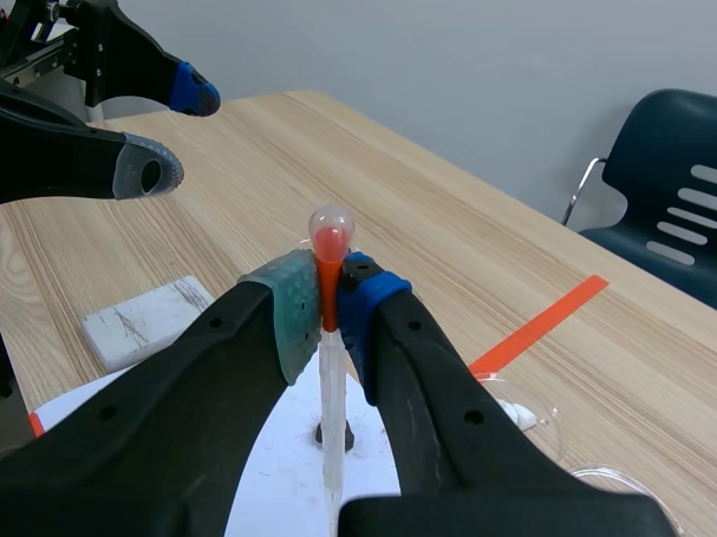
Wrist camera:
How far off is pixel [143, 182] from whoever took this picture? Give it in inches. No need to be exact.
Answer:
8 in
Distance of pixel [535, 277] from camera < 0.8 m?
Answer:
yes
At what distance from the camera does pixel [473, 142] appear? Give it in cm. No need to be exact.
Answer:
119 cm
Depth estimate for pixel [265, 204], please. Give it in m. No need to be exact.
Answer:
0.58 m
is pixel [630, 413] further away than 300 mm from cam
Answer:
yes
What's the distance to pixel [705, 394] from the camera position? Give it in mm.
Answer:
410 mm
